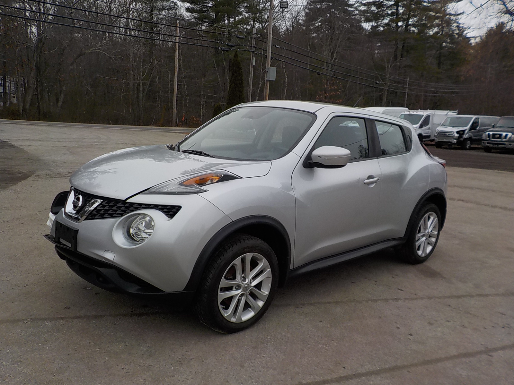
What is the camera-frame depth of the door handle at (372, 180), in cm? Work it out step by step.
Edges: (363, 181), (379, 181)
Actual size across the view ≈ 13.0 cm
Size in pixels = 379 − 363 = 16 px
Focal length ≈ 450 px
Distance from the camera = focal length × actual size ÷ size in pixels = 450 × 13.0 ÷ 16 = 365.6 cm
